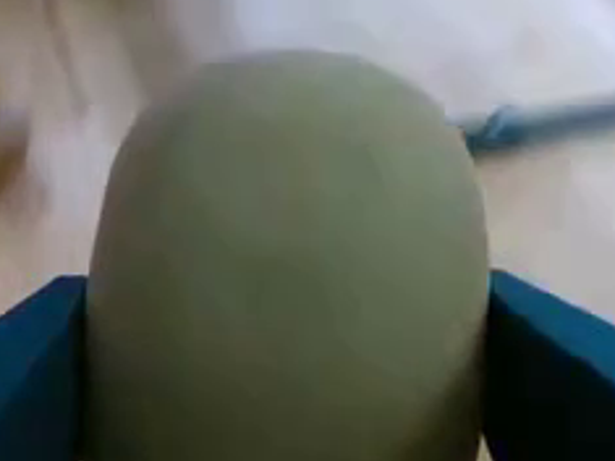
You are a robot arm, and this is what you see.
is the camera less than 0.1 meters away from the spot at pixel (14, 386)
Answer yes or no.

yes

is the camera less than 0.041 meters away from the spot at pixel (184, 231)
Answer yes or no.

no

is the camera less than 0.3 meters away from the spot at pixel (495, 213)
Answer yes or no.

no

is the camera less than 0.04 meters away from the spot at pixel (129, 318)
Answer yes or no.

no

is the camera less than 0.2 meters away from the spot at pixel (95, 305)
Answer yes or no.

yes

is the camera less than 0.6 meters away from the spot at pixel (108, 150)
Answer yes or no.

yes

